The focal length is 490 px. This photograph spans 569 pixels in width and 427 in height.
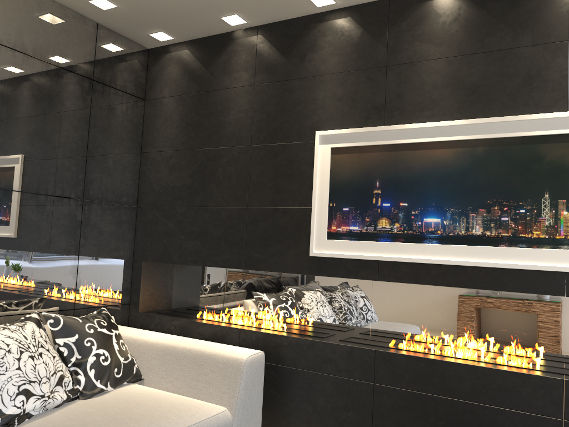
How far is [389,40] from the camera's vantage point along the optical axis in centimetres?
302

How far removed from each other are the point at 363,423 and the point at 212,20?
9.31 ft

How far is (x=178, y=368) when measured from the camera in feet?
10.1

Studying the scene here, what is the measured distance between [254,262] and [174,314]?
912mm

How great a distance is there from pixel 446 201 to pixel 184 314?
7.26 ft

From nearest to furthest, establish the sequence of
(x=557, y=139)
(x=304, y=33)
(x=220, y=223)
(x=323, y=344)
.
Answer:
1. (x=557, y=139)
2. (x=323, y=344)
3. (x=304, y=33)
4. (x=220, y=223)

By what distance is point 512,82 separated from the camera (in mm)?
2650

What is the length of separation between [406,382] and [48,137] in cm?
274

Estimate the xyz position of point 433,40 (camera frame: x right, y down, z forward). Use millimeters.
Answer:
(873, -1009, 2882)

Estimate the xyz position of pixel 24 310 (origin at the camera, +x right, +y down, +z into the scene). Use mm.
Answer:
(-1665, 621, 3157)

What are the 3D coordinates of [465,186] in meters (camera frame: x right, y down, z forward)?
(1.00, -0.15, 2.71)

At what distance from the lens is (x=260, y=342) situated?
3289 millimetres

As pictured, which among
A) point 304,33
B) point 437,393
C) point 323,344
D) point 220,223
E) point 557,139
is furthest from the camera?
point 220,223

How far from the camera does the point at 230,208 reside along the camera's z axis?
351cm

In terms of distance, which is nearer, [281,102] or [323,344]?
[323,344]

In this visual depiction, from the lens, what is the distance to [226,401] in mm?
2841

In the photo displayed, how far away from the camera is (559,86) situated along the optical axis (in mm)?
2535

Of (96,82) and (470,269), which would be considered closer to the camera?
(470,269)

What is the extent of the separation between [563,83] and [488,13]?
0.58 meters

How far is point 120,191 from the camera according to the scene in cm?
382

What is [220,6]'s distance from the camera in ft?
10.8

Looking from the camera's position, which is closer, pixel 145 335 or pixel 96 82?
pixel 145 335

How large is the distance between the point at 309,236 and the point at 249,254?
0.48m
